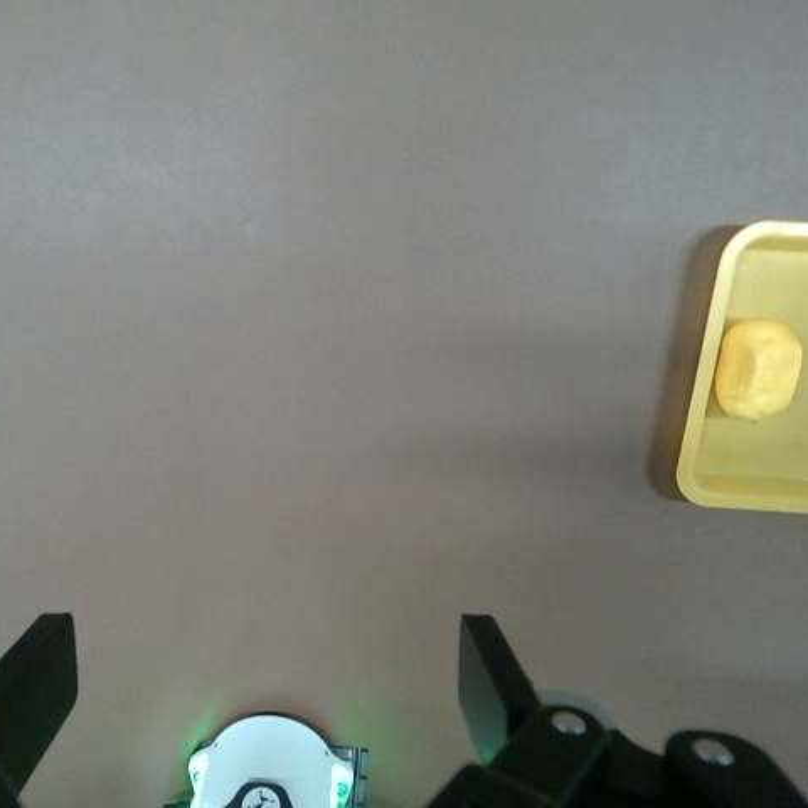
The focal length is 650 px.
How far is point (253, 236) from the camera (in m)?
0.600
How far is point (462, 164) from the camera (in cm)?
57.4
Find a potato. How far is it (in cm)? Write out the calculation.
Location: (754, 369)
Edge pixels: (747, 421), (768, 320)
Apparent size = √((768 − 747)² + (421 − 320)²) = 103 px
Actual size ≈ 9.0 cm
Depth = focal length × actual size / apparent size = 650 × 9.0 / 103 = 56.8 cm
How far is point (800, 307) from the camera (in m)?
0.585
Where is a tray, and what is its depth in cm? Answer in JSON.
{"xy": [696, 480], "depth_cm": 61.6}
